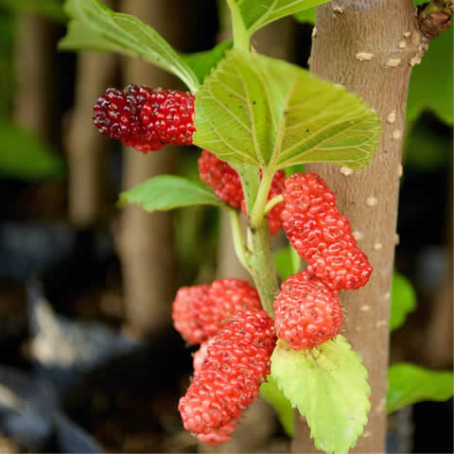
Give me the range from the camera to the green leaf located at [281, 116]. (in centimetres) Answer: approximately 17.6 cm
how far the green stem located at [258, 235] from the unripe pink mulberry located at [230, 373]
(in centimetres) Answer: approximately 3.4 cm
For this image, determine the depth of pixel [116, 121]. (in centimetres) Answer: approximately 19.3 cm
What is the true 3D distance from the green leaf located at [281, 116] to the red mulberry located at [323, 233]? (in centimetres) Answer: approximately 2.8 cm
For the log: distance between pixel [116, 121] and pixel [390, 99]? (in centimetres) Answer: approximately 5.9 cm
Pixel [445, 60] to pixel [394, 92], how far? (in centimetres) Answer: approximately 8.8 cm
quick q: the red mulberry located at [323, 233] under 8 cm from the cam? Yes or no? Answer: no
